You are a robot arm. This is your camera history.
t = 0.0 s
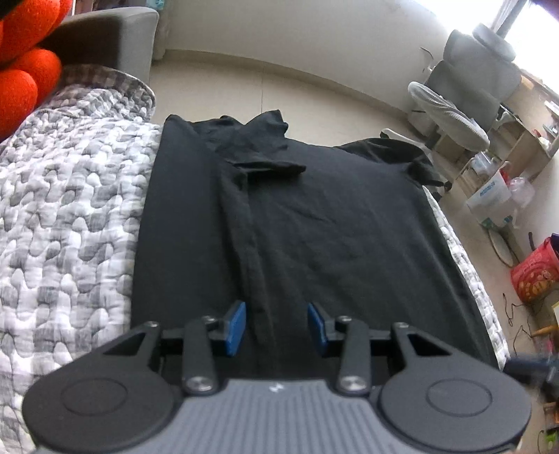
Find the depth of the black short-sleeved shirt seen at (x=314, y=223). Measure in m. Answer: Estimated at 0.224 m.
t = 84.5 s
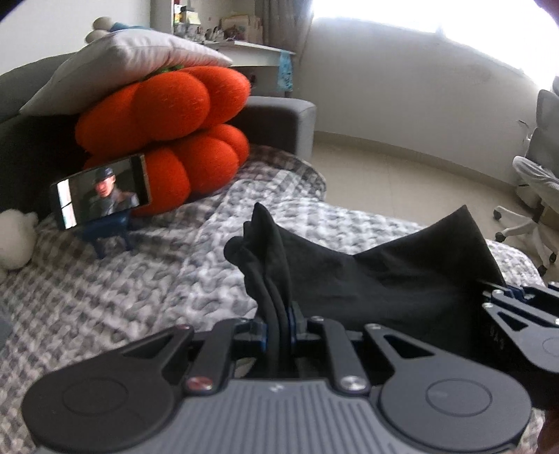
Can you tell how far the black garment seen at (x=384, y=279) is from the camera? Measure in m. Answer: The black garment seen at (x=384, y=279) sits about 0.195 m away.
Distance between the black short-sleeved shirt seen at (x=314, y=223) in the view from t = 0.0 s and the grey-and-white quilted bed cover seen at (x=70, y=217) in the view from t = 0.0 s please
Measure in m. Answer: Straight line: 0.208 m.
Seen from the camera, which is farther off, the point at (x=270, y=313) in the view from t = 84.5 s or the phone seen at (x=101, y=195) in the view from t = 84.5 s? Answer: The more distant is the phone seen at (x=101, y=195) in the view from t = 84.5 s.
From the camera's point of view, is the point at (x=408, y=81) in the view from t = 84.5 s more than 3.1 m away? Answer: no
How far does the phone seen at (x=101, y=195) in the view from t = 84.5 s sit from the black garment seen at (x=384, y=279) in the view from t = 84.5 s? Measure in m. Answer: About 0.369 m.
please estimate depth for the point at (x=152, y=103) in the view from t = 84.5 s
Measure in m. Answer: About 0.323 m.
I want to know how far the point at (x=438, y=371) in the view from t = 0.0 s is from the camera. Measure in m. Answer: Depth: 0.059 m.
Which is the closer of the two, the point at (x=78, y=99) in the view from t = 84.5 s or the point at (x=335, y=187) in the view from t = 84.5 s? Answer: The closer one is the point at (x=78, y=99) in the view from t = 84.5 s.
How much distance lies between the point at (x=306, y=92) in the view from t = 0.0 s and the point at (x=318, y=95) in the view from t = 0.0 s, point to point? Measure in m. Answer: It comes to 0.087 m.
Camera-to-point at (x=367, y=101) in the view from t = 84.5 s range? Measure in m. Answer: Close to 1.694 m.
